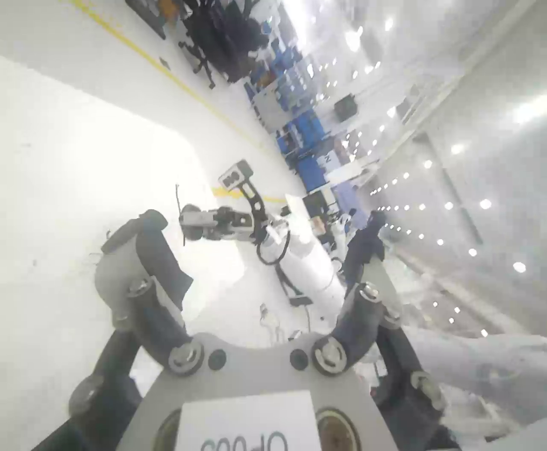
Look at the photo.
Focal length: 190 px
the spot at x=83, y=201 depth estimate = 0.36 m.
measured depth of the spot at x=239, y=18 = 2.92 m.
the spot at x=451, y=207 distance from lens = 5.08 m.
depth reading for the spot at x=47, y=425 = 0.23 m.
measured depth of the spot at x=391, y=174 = 6.49 m.
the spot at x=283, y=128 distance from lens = 5.83 m.
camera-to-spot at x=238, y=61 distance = 3.23 m.
